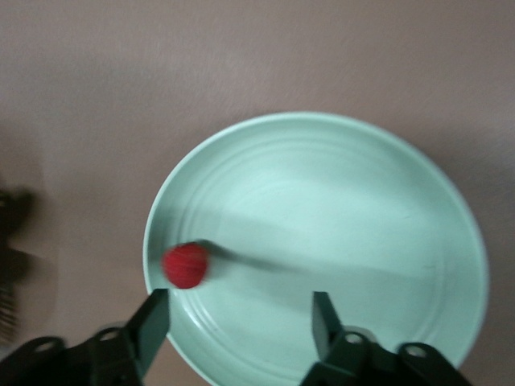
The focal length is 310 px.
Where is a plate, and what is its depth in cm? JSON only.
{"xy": [339, 202], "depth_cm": 18.8}
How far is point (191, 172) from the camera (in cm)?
19.1
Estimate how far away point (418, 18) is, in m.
0.162
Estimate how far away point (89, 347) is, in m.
0.104
